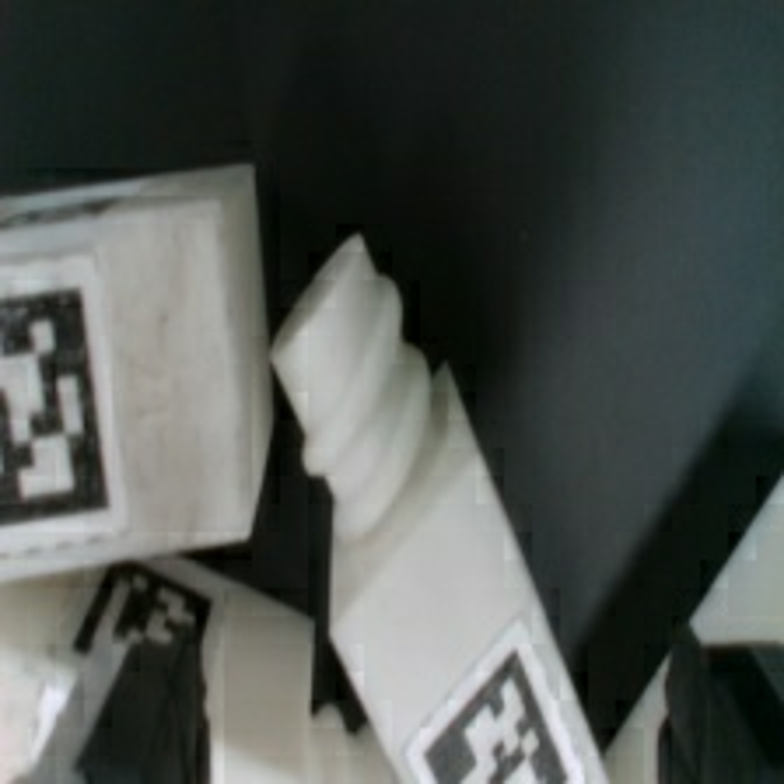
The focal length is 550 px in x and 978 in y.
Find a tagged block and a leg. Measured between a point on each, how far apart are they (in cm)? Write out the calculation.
Tagged block: at (106, 351), depth ≈ 8.2 cm
Leg: at (404, 491), depth ≈ 9.5 cm
Offset across the image ≈ 4.6 cm
Depth offset = 9.5 - 8.2 = 1.3 cm
Total distance = √(offset across the image² + depth offset²) = √(4.6² + 1.3²) = 4.8 cm
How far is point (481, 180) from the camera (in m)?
0.113
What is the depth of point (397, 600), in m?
0.093
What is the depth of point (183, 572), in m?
0.117
